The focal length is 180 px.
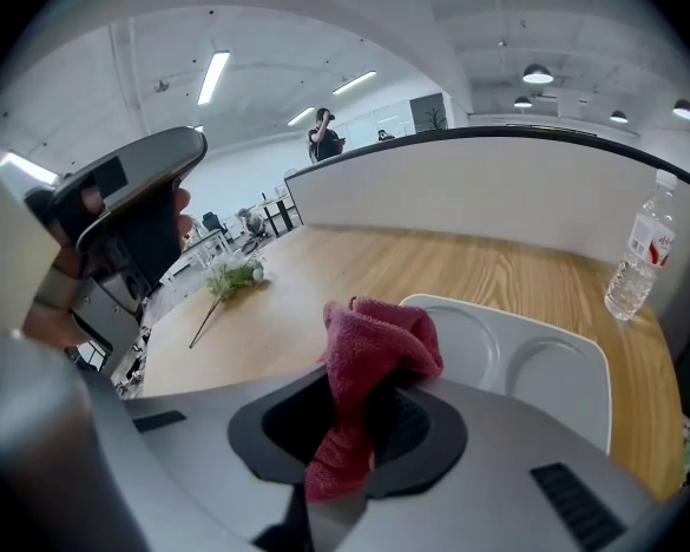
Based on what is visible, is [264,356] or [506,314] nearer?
[506,314]

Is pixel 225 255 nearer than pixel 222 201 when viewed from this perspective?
Yes

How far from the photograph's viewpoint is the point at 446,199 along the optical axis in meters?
0.40

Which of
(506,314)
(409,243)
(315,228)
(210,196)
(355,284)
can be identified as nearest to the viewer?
(506,314)

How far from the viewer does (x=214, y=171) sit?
4062 mm

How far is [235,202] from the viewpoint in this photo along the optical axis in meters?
4.64

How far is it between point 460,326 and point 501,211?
1.252ft

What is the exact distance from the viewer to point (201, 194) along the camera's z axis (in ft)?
13.36

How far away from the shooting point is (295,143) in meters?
5.00

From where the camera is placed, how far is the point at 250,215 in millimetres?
4191

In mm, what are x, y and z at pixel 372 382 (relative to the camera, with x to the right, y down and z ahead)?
(13, 52, 79)

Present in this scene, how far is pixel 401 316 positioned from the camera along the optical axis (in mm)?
93

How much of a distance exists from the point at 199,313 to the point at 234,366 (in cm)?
32.0

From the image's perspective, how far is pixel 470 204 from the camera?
0.37 meters

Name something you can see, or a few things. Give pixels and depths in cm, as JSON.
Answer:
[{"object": "cloth", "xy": [370, 341], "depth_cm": 8.2}]

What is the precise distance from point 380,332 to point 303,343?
0.24 metres

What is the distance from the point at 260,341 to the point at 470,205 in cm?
56.6

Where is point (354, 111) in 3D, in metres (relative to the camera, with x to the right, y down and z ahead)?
(0.208, -4.523, 3.869)
